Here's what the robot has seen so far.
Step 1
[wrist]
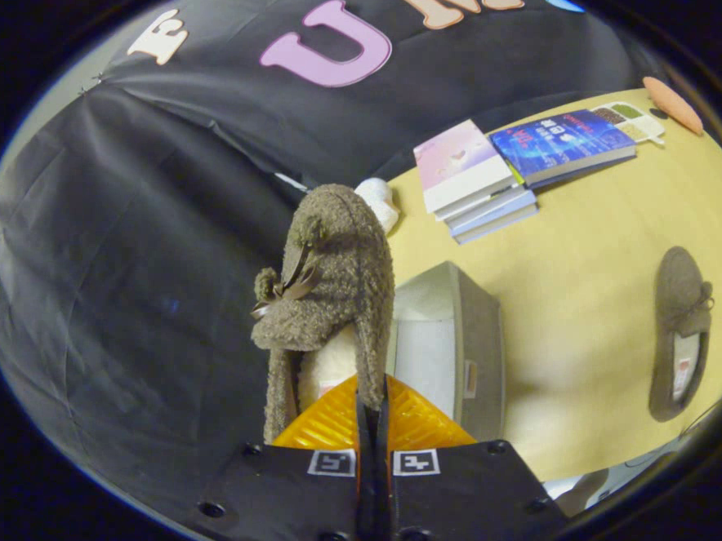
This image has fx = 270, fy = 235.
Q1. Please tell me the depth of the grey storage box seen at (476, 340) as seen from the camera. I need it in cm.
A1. 24.0

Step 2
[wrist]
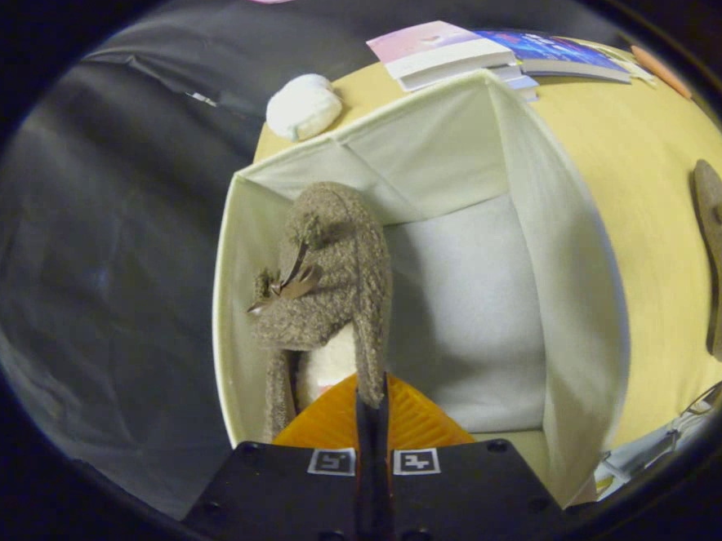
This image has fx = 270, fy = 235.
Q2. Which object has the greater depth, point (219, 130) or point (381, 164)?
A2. point (219, 130)

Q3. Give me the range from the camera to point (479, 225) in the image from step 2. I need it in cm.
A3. 21.9

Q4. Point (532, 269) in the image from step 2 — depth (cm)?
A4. 19.2

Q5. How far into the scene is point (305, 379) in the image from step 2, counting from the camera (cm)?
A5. 13.8

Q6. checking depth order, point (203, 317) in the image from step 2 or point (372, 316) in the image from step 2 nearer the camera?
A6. point (372, 316) in the image from step 2

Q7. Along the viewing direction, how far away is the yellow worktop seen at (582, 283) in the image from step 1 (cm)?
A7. 27.5

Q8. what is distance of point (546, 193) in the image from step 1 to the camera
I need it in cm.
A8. 36.9

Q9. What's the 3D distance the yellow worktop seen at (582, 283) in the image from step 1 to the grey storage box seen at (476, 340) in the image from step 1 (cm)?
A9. 20.1

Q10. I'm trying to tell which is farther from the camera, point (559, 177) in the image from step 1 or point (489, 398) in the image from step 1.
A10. point (559, 177) in the image from step 1

